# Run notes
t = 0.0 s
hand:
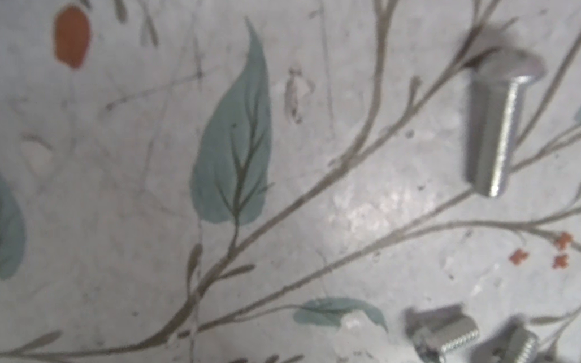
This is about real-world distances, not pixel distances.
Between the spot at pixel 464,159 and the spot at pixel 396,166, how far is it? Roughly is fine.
14 millimeters
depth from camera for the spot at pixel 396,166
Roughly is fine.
75 millimeters
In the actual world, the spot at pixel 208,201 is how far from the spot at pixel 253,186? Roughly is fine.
9 millimeters
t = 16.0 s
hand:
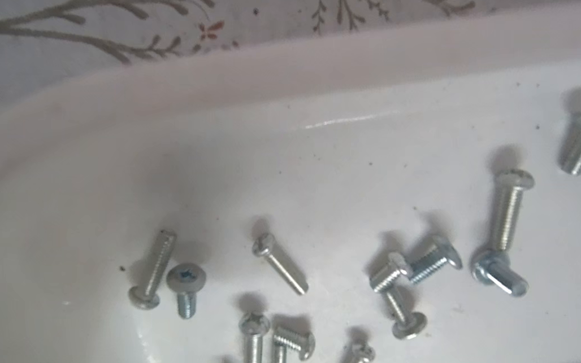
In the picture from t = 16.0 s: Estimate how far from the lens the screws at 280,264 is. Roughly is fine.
117 millimeters
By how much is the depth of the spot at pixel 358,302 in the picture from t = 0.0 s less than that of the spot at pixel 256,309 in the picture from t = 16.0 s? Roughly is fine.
36 millimeters
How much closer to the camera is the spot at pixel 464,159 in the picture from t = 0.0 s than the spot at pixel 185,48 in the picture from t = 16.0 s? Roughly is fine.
30 millimeters
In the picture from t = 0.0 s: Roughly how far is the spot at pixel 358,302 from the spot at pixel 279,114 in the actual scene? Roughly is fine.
43 millimeters
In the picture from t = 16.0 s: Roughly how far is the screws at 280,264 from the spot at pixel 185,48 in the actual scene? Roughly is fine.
64 millimeters
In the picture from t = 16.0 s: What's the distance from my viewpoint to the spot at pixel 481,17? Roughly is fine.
109 millimeters
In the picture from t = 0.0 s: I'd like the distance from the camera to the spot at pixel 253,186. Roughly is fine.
72 millimeters
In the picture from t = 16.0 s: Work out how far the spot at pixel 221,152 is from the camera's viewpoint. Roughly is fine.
108 millimeters
